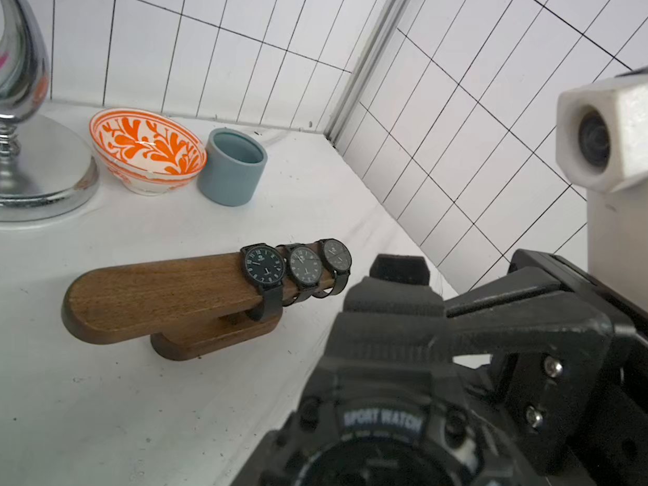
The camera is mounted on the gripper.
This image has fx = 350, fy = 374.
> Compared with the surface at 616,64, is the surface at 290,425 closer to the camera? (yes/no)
Yes.
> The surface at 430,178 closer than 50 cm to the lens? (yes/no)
No.
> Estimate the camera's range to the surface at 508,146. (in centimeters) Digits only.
60.9
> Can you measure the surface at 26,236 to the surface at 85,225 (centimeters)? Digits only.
4.4
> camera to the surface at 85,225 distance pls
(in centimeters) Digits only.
39.8
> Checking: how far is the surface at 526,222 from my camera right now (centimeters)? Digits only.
60.4
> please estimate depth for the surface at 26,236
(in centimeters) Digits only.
36.6
